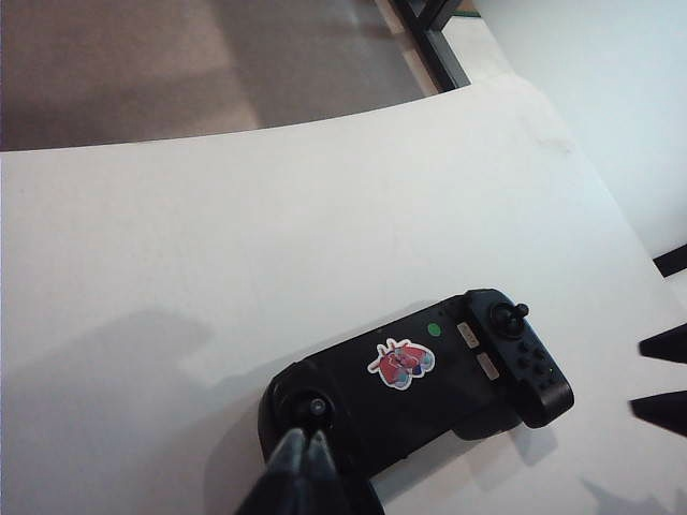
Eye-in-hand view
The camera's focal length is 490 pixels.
From the lens, the spot at x=382, y=75 is about 1.68 m away.
Given the spot at x=195, y=128 and the spot at x=413, y=269, the farther one from the lens is the spot at x=195, y=128.
The estimated depth of the spot at x=210, y=207 from the camera is 0.36 m.
Measured from the camera, the spot at x=323, y=59 is 1.60 m away.
Between the spot at x=474, y=232 and the spot at x=473, y=33, the lens is nearest to the spot at x=474, y=232.
Straight-line distance, the spot at x=210, y=207 to the spot at x=195, y=128: 1.03 m.
A string stretched from the spot at x=382, y=75 to the spot at x=474, y=232 would measure 1.37 m.
